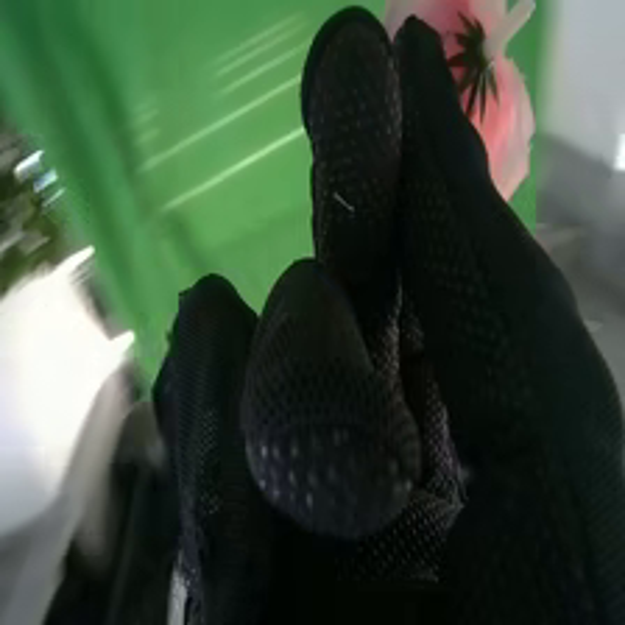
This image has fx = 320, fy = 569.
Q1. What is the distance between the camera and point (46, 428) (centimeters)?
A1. 246.0

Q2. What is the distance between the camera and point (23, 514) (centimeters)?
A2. 245.2

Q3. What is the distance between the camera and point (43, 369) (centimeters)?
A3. 250.2

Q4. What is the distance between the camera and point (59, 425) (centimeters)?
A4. 256.2

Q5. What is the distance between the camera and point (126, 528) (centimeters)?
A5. 298.0

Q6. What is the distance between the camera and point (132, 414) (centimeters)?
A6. 324.1

